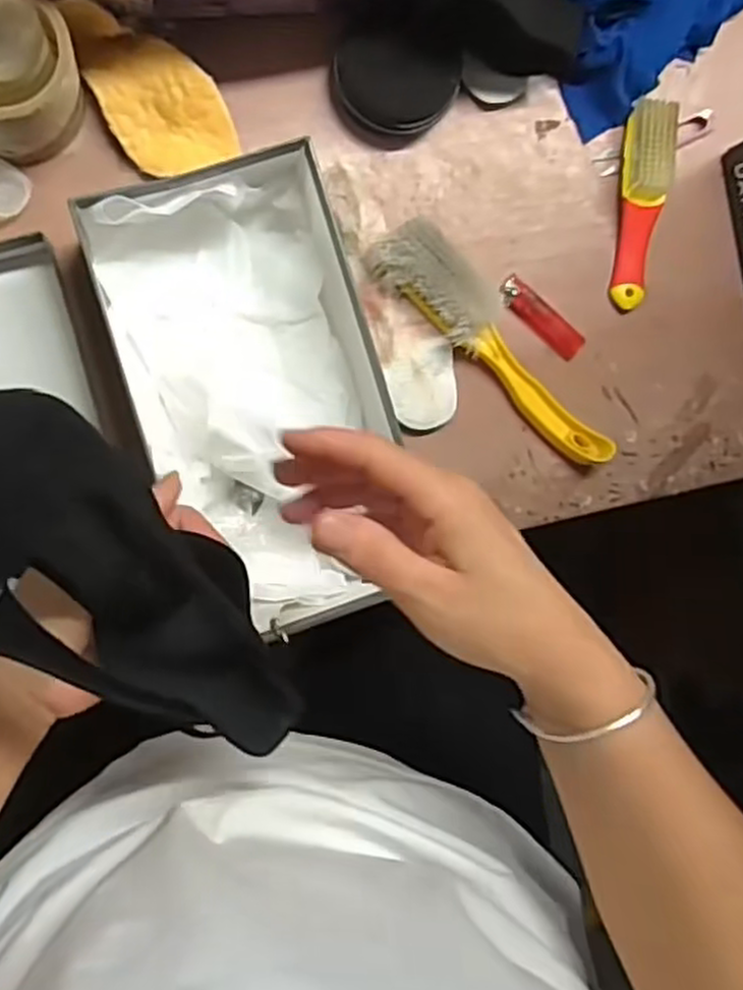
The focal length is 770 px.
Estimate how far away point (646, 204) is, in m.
0.57
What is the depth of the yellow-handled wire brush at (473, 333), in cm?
56.5
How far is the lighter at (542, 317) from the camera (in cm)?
58.8
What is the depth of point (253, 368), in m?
0.48
